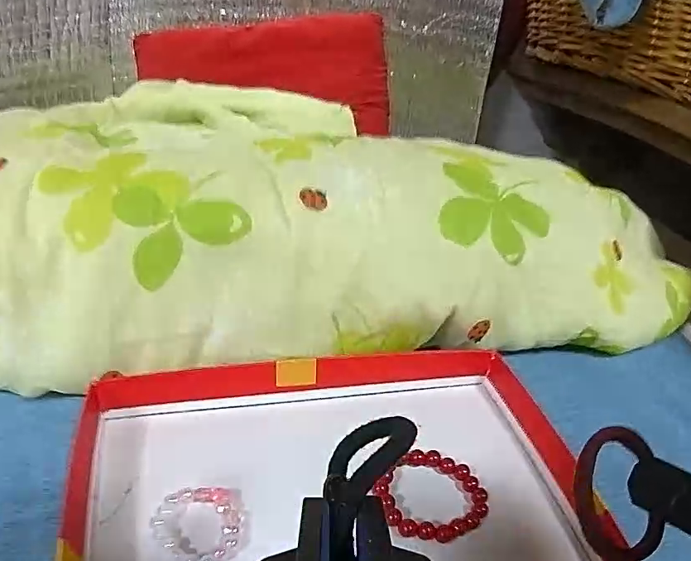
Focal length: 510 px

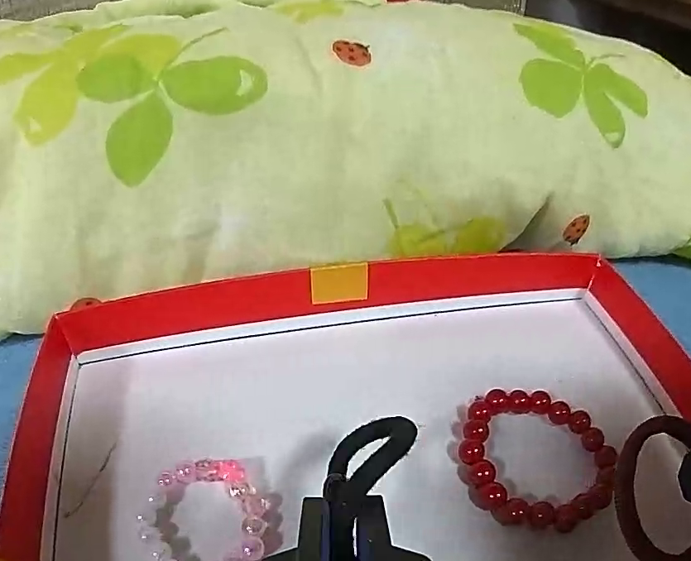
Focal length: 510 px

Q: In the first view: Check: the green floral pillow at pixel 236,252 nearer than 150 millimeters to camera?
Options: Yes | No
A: No
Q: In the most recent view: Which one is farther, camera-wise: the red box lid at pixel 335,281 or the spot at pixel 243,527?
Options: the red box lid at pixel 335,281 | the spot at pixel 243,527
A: the red box lid at pixel 335,281
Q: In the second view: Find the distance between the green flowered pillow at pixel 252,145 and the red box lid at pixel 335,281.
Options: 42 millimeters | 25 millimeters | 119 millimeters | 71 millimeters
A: 71 millimeters
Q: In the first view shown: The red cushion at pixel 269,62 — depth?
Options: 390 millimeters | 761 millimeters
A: 761 millimeters
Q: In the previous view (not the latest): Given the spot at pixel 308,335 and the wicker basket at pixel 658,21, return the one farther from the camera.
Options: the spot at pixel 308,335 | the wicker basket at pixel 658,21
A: the wicker basket at pixel 658,21
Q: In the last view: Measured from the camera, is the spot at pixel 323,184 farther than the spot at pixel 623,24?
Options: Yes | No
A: No
